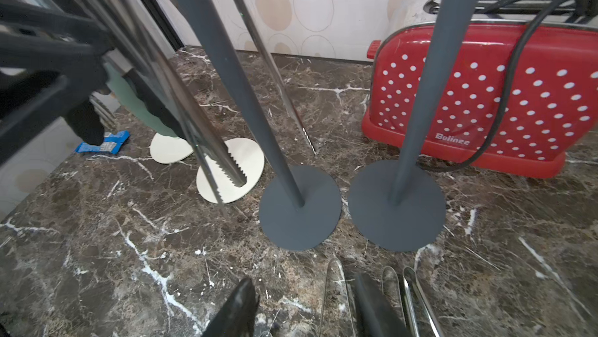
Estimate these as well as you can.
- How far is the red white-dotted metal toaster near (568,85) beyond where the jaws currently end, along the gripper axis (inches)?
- Around 6.5 in
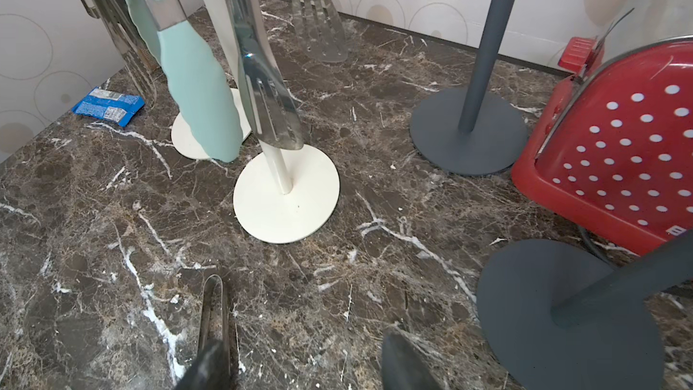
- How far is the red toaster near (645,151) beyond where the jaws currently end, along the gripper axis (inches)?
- Around 6.4 in
